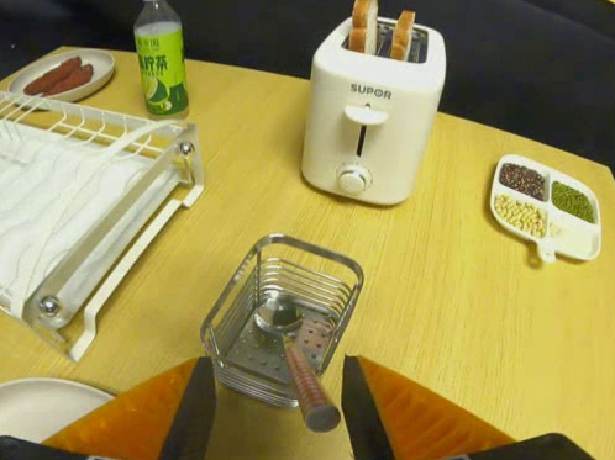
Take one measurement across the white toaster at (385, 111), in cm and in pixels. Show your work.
Physical size: about 10.9 cm
Opposite edges: (310, 99), (433, 119)
Apparent size = sqrt((433 - 310)^2 + (119 - 99)^2) = 125 px
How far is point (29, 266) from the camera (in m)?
0.31
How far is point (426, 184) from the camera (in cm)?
43.3
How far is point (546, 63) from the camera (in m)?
0.53
